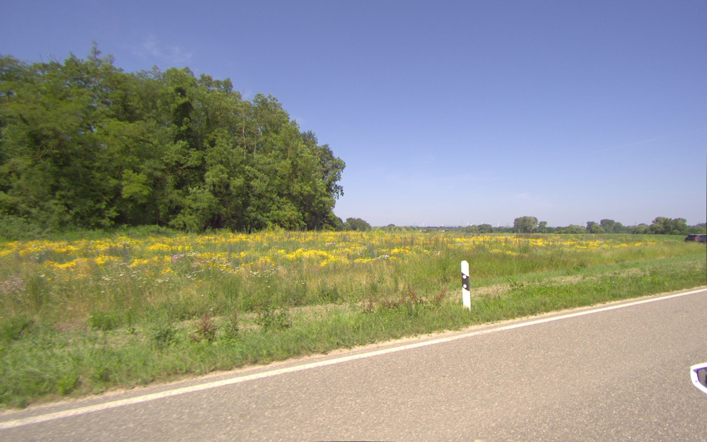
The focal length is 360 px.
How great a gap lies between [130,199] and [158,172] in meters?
3.97

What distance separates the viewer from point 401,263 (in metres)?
13.3

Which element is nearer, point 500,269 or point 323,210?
point 500,269

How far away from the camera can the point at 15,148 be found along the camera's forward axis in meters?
39.7

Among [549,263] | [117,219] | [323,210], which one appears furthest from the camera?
[323,210]

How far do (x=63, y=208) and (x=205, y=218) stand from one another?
14.0 meters

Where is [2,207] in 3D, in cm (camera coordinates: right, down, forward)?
(-3280, -141, 3361)

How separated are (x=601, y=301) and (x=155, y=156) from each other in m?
43.9

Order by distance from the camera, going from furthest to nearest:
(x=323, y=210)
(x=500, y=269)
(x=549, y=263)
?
(x=323, y=210)
(x=549, y=263)
(x=500, y=269)

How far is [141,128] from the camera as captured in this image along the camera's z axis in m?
39.4

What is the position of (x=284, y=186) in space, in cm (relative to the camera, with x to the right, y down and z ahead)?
(-1033, -513, 5207)

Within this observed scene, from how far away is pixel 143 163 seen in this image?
127 feet

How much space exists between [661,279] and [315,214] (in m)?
51.7

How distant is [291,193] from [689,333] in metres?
49.6

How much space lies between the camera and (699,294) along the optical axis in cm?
815

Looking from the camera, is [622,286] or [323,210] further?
[323,210]

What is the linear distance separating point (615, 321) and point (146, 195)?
44874 mm

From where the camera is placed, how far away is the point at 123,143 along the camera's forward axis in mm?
39793

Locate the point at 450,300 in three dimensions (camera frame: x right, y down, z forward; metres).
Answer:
(1.66, 1.30, 6.39)

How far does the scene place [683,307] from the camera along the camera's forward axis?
696cm

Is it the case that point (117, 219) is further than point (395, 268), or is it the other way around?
point (117, 219)

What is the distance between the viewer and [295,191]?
168 ft

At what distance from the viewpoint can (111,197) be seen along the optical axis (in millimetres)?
38706
